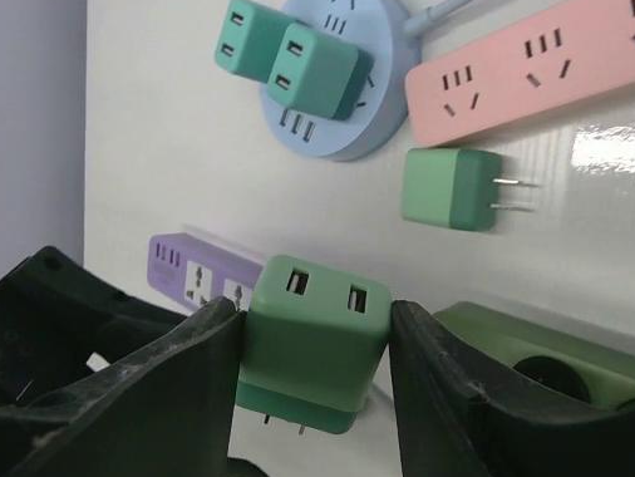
### For this image, is the camera closer to the point at (487, 471) or not, when compared with the point at (161, 103)?
Yes.

### How far is the point at (186, 411) from the point at (161, 103)? Give it in inches. Just the number.
17.2

### Is the point at (339, 229) less than 32 inches away from where the picture was taken?
Yes.

### Along the optical axis, what's the offset from the point at (474, 362) to the point at (610, 20)? Give it in inches. Just the number.
4.1

### Find the distance between the point at (143, 83) and the camera. Give it in inches. Just the number.
19.4

